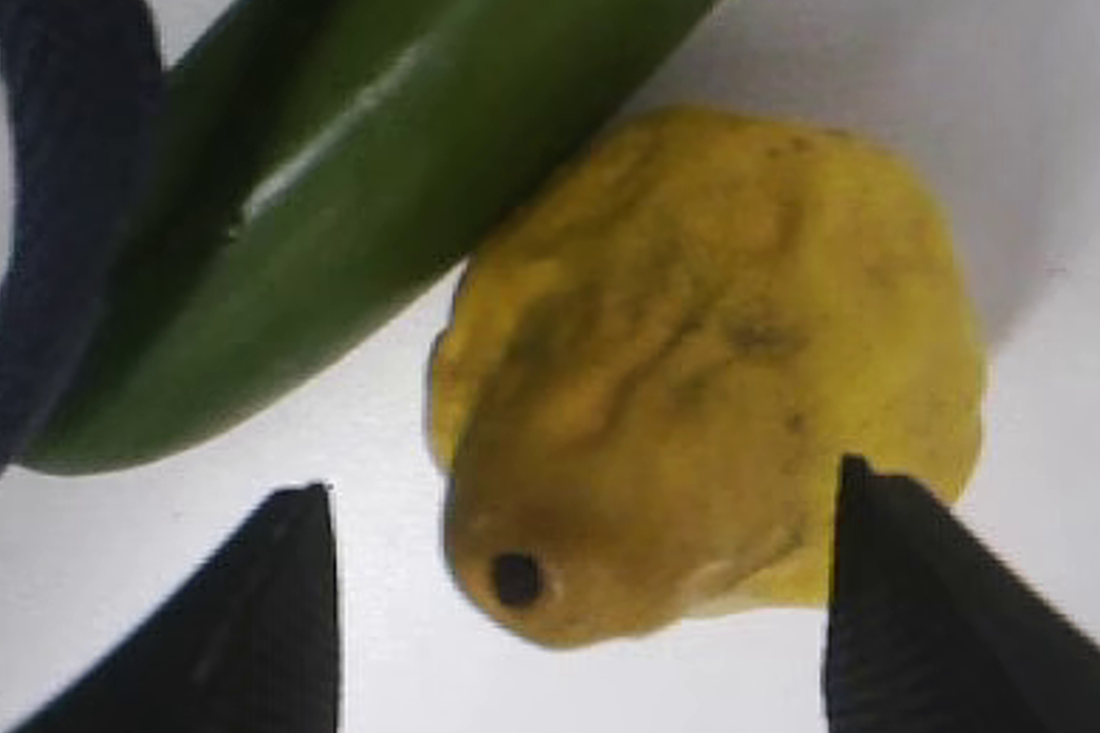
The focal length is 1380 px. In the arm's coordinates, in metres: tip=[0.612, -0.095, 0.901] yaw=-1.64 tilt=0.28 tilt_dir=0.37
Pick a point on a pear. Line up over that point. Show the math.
Pear: pixel (722, 374)
Where the gripper would land: (603, 508)
Offset right in the picture ≈ 0.011 m
Offset up in the picture ≈ 0.011 m
Picture right, in the arm's axes = (cos(yaw), sin(yaw)) = (cos(-1.64), sin(-1.64)) = (-0.069, -0.998)
Picture up, in the arm's axes = (-sin(yaw), cos(yaw)) = (0.998, -0.069)
Move = offset right × picture right + offset up × picture up = 0.011 × (-0.069, -0.998) + 0.011 × (0.998, -0.069) = (0.010, -0.012) m
Goal = tip + move = (0.612, -0.095) + (0.010, -0.012) = (0.622, -0.107) m
Length of the move = √(0.010² + (-0.012)²) = 0.016 m
Already lined up (within 0.02 m)? 0.016 < 0.02, so yes
